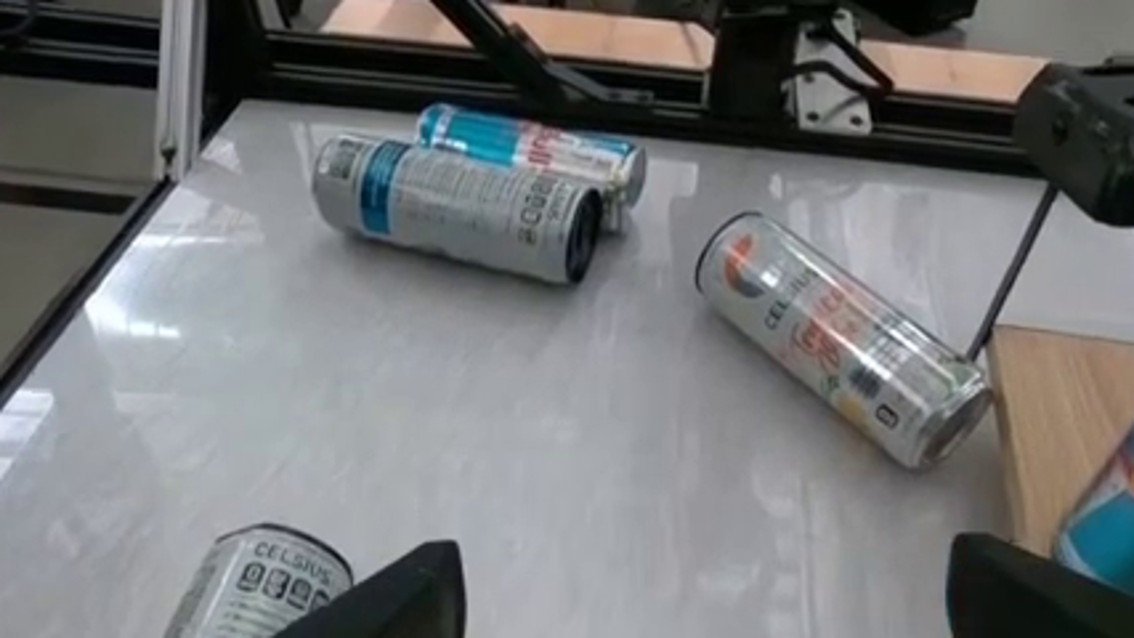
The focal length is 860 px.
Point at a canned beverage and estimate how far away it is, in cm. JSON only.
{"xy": [901, 384], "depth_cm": 39.0}
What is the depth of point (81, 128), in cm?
204.9
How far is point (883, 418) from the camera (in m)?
0.40
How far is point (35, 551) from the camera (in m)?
0.37
